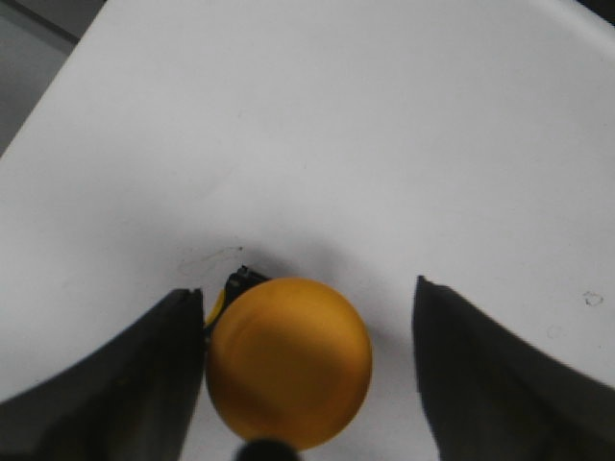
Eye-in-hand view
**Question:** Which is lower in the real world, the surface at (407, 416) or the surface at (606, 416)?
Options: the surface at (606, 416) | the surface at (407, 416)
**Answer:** the surface at (407, 416)

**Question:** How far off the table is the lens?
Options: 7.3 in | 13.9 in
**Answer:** 7.3 in

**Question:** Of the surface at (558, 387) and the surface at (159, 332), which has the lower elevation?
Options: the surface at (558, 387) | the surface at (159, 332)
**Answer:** the surface at (159, 332)

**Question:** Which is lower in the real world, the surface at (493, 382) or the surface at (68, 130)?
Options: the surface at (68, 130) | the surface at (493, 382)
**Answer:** the surface at (68, 130)

